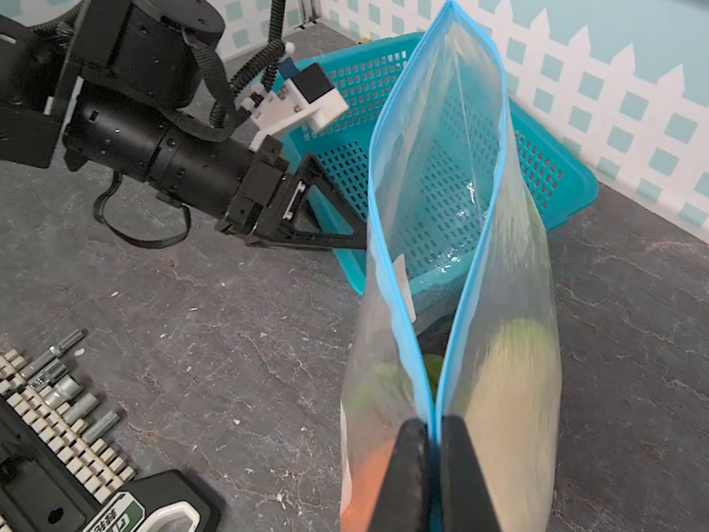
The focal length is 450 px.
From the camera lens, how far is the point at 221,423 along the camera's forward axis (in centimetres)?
43.4

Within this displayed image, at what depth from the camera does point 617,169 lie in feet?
1.824

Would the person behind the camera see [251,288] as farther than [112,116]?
Yes

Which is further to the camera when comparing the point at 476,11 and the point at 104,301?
the point at 476,11

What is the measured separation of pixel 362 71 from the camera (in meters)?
0.584

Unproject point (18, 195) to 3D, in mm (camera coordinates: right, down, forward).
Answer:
(-400, -88, 621)

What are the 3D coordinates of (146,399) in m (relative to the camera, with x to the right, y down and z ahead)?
(-0.176, 0.105, 0.454)

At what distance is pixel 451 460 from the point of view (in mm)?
82

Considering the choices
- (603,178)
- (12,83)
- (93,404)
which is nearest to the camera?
(12,83)

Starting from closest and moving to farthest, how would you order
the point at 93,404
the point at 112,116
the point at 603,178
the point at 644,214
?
the point at 112,116 < the point at 93,404 < the point at 644,214 < the point at 603,178

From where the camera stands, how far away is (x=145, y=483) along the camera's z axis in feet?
1.319

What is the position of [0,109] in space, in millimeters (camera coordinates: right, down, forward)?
(-190, -83, 275)

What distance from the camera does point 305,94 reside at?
14.37 inches

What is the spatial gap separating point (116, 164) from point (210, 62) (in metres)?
0.095

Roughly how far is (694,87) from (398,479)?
0.552m

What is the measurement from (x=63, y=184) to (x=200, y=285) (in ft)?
0.837

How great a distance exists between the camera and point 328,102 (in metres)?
0.371

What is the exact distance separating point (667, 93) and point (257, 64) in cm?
45.5

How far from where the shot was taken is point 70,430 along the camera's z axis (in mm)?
440

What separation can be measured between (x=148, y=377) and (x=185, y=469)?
0.091 m

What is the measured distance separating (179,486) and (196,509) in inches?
0.86

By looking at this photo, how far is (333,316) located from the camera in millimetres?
477

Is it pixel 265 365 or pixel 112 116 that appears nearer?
pixel 112 116
